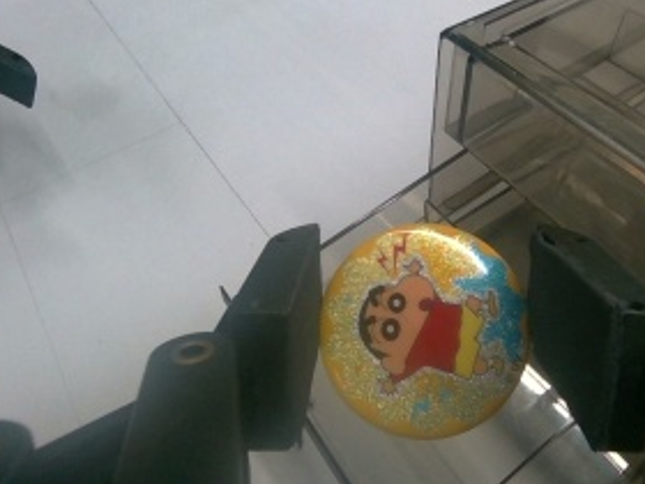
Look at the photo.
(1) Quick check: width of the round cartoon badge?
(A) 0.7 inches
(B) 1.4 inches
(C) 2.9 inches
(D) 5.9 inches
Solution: B
